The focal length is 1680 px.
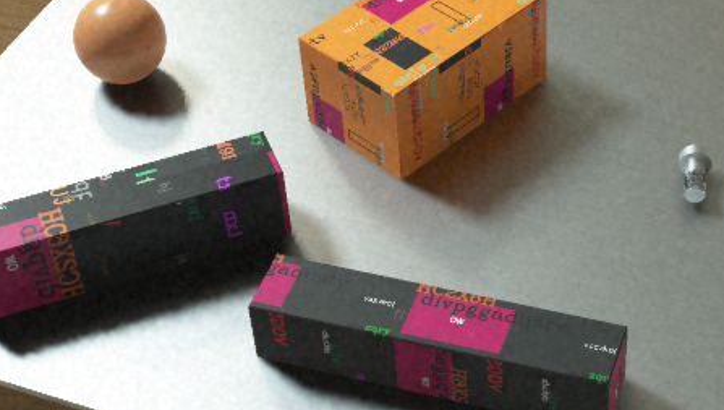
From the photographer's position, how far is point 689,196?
3.079 feet

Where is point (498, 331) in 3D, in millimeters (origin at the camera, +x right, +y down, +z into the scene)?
(68, 63, 834)

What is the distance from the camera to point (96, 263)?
3.013 ft

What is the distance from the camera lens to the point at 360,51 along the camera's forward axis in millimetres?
964

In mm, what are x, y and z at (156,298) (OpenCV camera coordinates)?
(-112, 51, 923)

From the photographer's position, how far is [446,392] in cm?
85.1

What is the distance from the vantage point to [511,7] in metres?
0.985

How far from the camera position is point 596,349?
820 mm

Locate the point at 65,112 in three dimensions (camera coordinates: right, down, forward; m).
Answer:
(-0.181, -0.056, 1.044)

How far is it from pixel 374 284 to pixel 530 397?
0.100 metres

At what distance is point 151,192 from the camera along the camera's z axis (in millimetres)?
916

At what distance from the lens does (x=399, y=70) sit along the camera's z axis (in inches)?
37.36

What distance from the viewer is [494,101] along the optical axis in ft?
3.305
